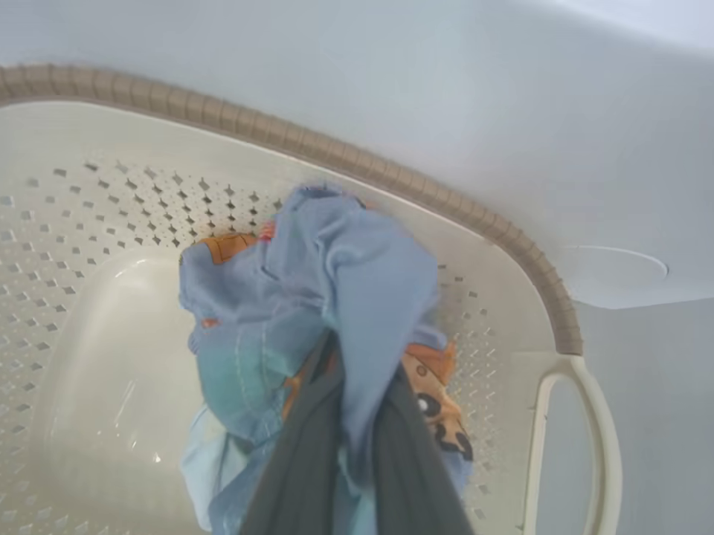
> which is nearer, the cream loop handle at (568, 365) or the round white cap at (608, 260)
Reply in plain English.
The cream loop handle is closest.
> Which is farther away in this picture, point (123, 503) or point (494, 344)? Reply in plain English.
point (123, 503)
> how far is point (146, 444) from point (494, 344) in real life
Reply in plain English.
22.5cm or so.
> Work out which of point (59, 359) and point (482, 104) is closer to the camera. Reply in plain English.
Should be point (482, 104).
